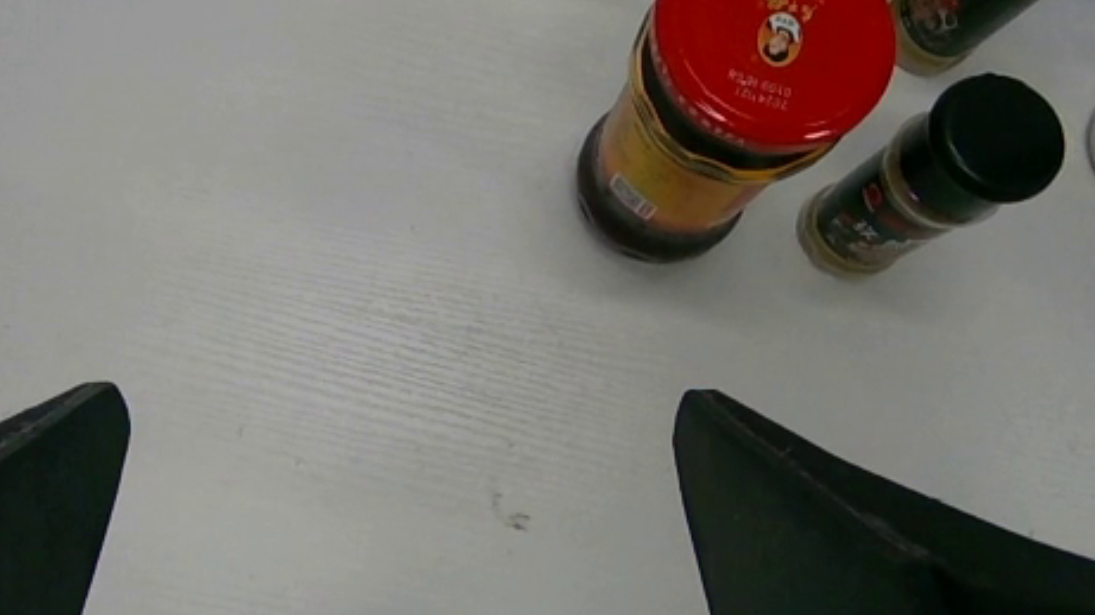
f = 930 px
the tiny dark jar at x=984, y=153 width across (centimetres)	4
